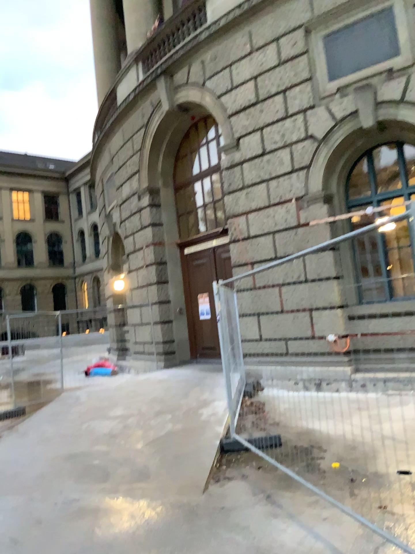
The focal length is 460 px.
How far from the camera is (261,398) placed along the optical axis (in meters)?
4.57

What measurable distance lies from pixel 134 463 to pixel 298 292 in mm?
2611

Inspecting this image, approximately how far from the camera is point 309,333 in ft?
11.4

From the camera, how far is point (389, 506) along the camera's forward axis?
3072mm

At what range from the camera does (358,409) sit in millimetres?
2932

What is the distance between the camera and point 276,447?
13.9 feet

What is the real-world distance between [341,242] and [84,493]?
314 centimetres

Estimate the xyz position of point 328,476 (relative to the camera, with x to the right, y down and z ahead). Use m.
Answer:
(0.87, 1.46, 3.28)

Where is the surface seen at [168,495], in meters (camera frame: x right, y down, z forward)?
(-0.33, 1.93, 3.96)

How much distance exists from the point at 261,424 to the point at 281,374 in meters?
0.84

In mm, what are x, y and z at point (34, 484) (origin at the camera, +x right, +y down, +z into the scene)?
(-1617, 2008, 4320)

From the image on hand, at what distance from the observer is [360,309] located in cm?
277

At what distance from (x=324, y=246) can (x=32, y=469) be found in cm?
371

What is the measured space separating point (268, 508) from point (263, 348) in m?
1.37

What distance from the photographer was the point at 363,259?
9.14ft

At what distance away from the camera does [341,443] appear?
313 cm

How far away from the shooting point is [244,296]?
4.85m
